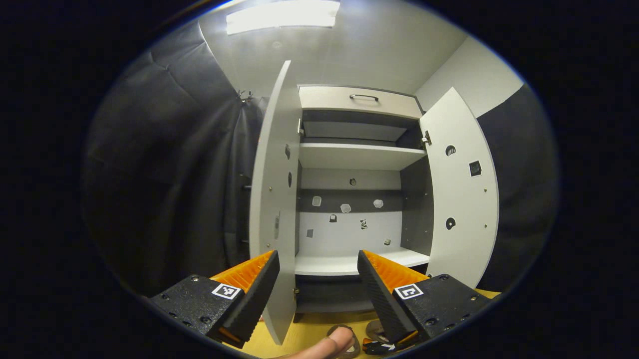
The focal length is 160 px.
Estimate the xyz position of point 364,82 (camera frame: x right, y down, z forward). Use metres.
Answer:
(0.582, -1.453, 1.594)

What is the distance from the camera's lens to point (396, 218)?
673mm

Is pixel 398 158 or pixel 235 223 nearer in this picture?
pixel 398 158

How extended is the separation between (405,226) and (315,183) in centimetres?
46.7

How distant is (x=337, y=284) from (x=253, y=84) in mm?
2097

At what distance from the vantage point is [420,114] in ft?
1.584

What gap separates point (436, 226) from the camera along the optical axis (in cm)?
38.9

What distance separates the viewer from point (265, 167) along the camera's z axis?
204 mm

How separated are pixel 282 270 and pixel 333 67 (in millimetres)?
2057

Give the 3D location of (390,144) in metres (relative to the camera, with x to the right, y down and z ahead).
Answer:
(0.360, -0.217, 0.725)

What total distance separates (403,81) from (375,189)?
1.899m

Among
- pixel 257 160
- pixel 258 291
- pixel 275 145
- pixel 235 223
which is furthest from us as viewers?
pixel 235 223

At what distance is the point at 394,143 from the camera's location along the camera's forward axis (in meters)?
0.725

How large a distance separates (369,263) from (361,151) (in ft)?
1.511

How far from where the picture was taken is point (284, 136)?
29.6cm

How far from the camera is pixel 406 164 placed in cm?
60.9

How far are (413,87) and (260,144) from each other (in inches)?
92.57

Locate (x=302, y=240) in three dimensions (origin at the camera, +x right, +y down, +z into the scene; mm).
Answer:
(-74, 289, 659)

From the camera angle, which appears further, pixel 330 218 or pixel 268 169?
pixel 330 218

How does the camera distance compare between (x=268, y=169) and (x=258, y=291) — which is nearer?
(x=258, y=291)

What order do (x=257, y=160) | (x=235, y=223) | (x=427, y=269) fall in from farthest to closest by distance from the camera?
1. (x=235, y=223)
2. (x=427, y=269)
3. (x=257, y=160)

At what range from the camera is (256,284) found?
0.269 feet

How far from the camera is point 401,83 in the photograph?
4.918 feet
